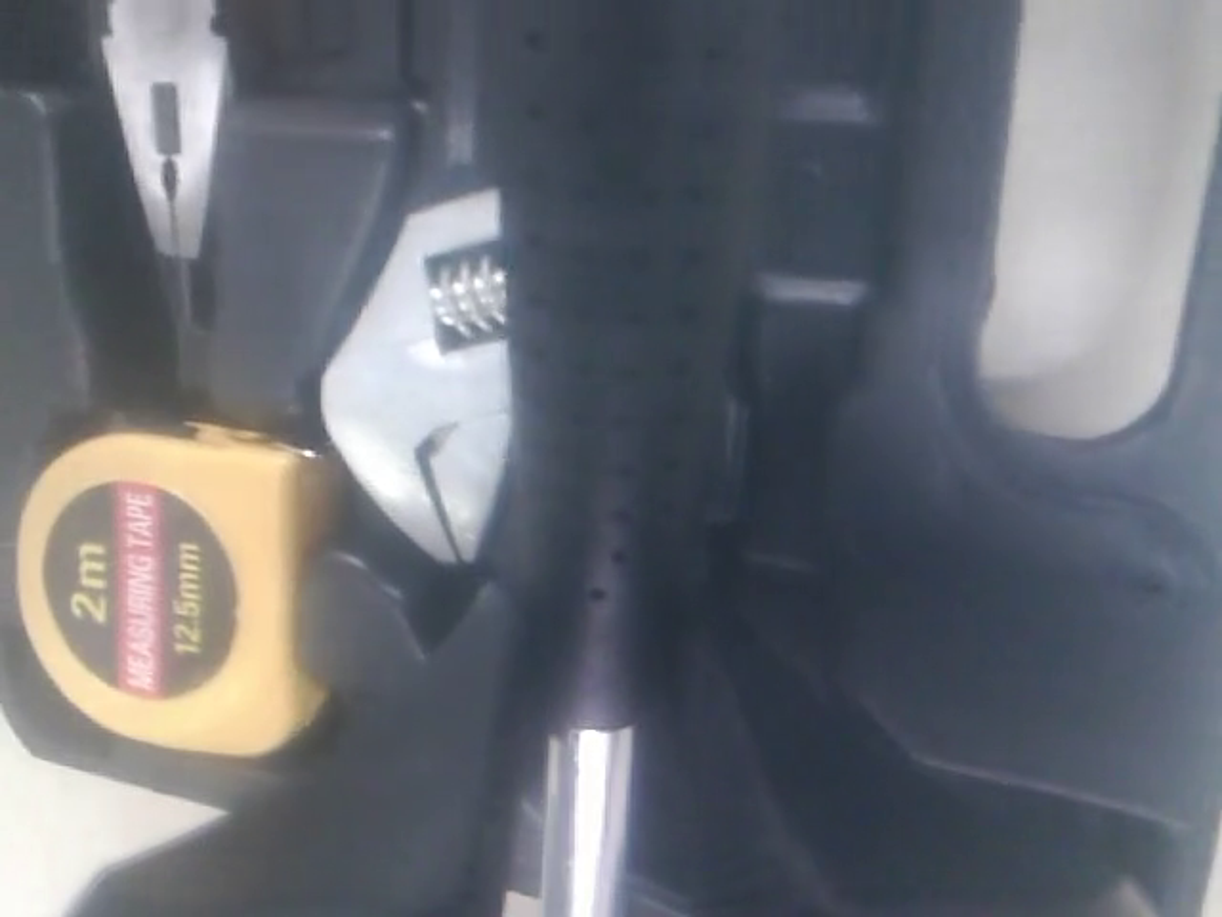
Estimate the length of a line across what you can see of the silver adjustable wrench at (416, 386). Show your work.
Actual span: about 5.4 cm
Endpoints: (416, 213), (416, 545)
Span in the image = 545 - 213 = 332 px
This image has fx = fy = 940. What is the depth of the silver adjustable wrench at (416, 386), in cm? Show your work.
Distance from the camera = focal length * actual span / span in the image = 940 * 5.4 / 332 = 15.3 cm
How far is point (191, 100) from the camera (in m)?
0.16
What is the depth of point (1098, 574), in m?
0.12
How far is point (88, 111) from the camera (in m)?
0.16
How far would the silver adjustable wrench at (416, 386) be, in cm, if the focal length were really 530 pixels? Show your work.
Distance from the camera = focal length * actual span / span in the image = 530 * 5.4 / 332 = 8.6 cm
